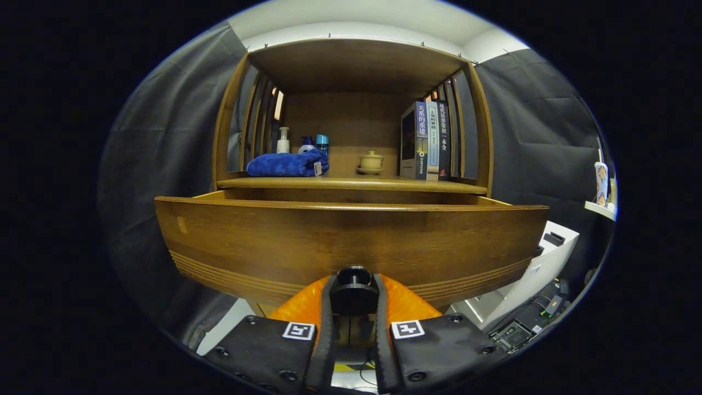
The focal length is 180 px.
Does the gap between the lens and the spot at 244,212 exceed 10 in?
nope
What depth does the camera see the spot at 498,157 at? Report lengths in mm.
Roughly 1008 mm from the viewpoint.
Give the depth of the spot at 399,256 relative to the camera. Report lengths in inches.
Its depth is about 6.4 in.
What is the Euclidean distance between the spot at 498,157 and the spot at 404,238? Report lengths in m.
About 1.435 m, straight-line.
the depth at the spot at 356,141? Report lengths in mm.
Around 627 mm.
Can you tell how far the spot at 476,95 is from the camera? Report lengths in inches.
About 10.5 in.
